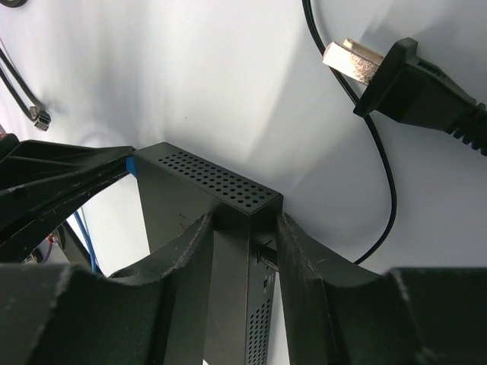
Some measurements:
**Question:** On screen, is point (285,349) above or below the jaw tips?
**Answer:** Below

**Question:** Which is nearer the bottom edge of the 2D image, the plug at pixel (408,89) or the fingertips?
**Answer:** The fingertips

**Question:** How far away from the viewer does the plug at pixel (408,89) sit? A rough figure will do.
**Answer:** 0.08 m

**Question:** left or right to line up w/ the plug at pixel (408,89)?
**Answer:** Right

